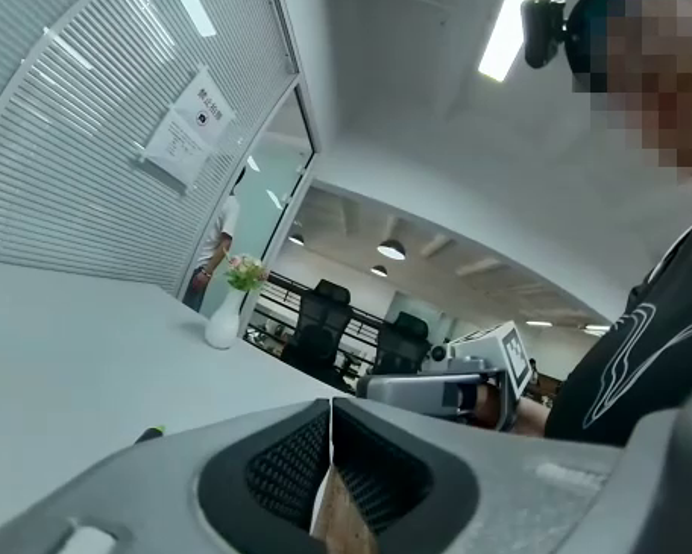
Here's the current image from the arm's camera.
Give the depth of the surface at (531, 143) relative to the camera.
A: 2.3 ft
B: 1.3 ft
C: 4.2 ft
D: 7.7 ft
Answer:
D: 7.7 ft
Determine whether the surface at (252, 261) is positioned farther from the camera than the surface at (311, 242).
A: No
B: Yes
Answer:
A: No
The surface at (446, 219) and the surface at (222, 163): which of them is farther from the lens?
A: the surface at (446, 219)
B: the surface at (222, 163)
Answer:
A: the surface at (446, 219)
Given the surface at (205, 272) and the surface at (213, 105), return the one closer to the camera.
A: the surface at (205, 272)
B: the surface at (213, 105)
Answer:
B: the surface at (213, 105)
